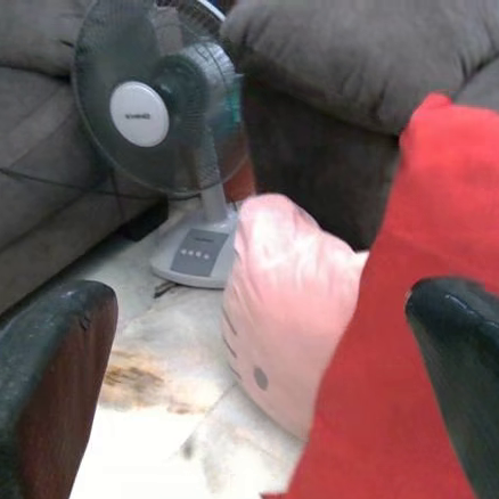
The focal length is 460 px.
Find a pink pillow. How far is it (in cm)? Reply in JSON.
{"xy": [289, 304], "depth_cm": 56.5}
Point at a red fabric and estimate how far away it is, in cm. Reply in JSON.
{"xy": [492, 205], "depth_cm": 31.0}
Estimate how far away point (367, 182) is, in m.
0.55
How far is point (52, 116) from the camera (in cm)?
82.0
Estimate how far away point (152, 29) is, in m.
0.69
